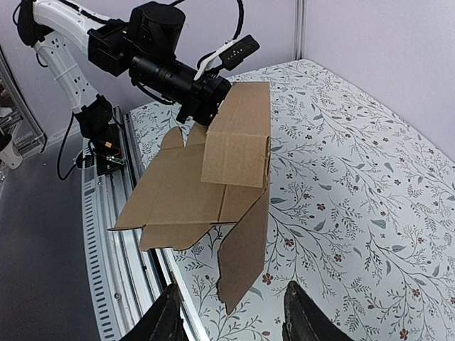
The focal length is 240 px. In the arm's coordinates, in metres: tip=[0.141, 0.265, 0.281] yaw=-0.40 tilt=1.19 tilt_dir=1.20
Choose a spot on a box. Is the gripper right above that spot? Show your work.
Box: at (192, 187)
Where the gripper would land: (249, 334)
Error right in the image ≈ -0.056 m
Error up in the image ≈ 0.161 m
Image right, in the arm's axes = (cos(yaw), sin(yaw)) = (cos(-0.40), sin(-0.40)) = (0.921, -0.389)
Image up, in the arm's axes = (-sin(yaw), cos(yaw)) = (0.389, 0.921)
Move = error right × image right + error up × image up = -0.056 × (0.921, -0.389) + 0.161 × (0.389, 0.921) = (0.011, 0.170) m
Goal = tip + move = (0.141, 0.265) + (0.011, 0.170) = (0.152, 0.435) m
Distance to move = √(0.011² + 0.170²) = 0.170 m
Lined up (within 0.02 m)? 0.170 ≥ 0.02, so no
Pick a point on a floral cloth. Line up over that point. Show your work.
Floral cloth: at (362, 188)
Where the gripper would land: (249, 334)
Error right in the image ≈ 0.250 m
Error up in the image ≈ 0.244 m
Image right, in the arm's axes = (cos(yaw), sin(yaw)) = (cos(-0.40), sin(-0.40)) = (0.921, -0.389)
Image up, in the arm's axes = (-sin(yaw), cos(yaw)) = (0.389, 0.921)
Move = error right × image right + error up × image up = 0.250 × (0.921, -0.389) + 0.244 × (0.389, 0.921) = (0.325, 0.127) m
Goal = tip + move = (0.141, 0.265) + (0.325, 0.127) = (0.466, 0.392) m
Distance to move = √(0.325² + 0.127²) = 0.349 m
Lined up before moving (within 0.02 m)? 0.349 ≥ 0.02, so no
